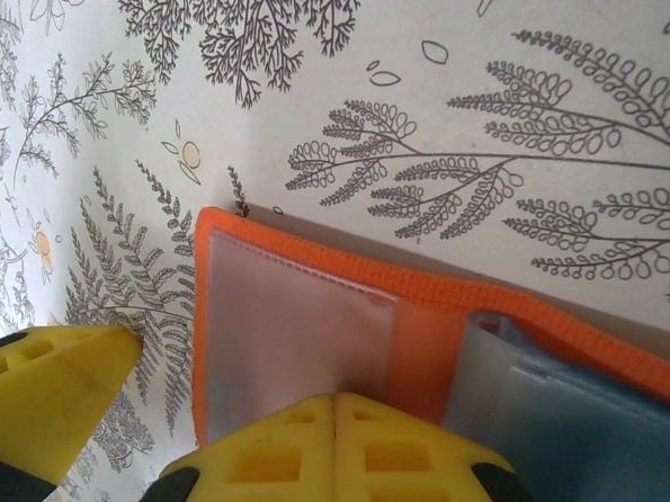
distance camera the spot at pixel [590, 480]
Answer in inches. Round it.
3 inches
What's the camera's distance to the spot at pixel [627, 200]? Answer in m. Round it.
0.06 meters
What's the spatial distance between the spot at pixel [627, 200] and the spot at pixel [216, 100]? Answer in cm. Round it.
9 centimeters
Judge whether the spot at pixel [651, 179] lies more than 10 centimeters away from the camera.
no
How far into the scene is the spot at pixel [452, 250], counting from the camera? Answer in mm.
81 millimeters
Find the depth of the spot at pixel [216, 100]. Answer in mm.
108 millimeters
